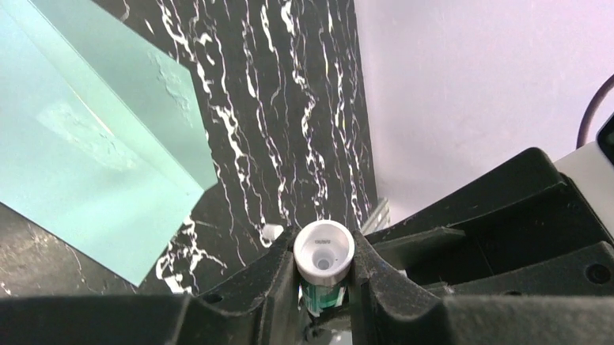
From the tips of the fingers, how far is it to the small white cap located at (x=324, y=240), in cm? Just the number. 3.0
